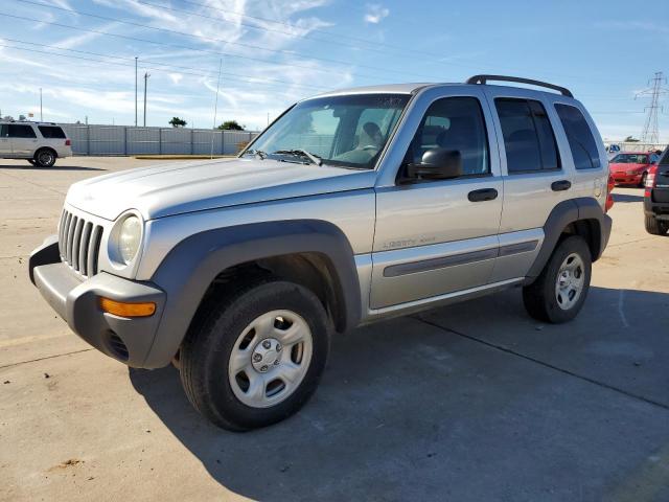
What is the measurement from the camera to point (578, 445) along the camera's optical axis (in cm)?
317

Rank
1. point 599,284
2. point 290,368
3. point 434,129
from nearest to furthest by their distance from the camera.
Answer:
1. point 290,368
2. point 434,129
3. point 599,284

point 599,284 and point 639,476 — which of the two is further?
point 599,284

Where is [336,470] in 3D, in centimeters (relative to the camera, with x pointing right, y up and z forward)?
(1, -108, 286)

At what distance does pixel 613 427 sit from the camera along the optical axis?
3371 mm

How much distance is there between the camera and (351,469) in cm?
288

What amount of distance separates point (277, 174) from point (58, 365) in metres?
2.05

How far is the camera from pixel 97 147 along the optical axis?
39188 mm

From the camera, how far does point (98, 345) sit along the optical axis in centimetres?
288

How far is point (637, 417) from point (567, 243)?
1.86 meters

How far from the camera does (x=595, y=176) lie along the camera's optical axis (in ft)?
17.0

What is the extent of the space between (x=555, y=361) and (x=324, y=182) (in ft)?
7.72

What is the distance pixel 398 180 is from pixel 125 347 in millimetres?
1829

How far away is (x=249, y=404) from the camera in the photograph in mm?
3135

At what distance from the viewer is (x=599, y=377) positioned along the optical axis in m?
4.09

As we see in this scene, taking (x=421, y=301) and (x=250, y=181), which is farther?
(x=421, y=301)

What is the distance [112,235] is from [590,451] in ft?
9.02

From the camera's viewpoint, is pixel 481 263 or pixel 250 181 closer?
pixel 250 181

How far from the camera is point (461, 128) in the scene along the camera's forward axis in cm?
412

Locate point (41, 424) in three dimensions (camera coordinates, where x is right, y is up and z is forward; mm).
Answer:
(-1611, -950, 3188)

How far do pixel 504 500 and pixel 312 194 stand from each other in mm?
1807

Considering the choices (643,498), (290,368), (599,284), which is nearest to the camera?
(643,498)

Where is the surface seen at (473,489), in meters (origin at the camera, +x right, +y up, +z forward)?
(0.65, -1.13, 2.74)
